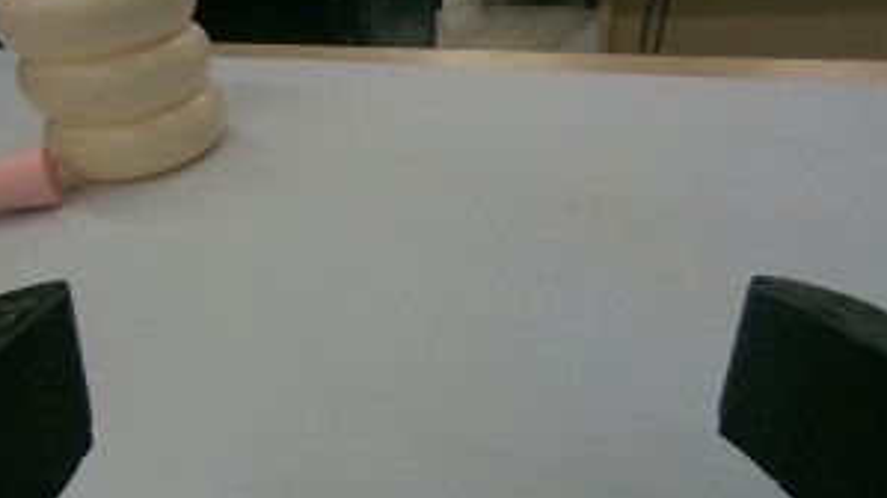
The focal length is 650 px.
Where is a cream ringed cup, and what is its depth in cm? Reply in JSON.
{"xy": [117, 60], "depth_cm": 31.3}
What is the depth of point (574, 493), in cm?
15.6
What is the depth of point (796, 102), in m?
0.313
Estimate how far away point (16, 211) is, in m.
0.339
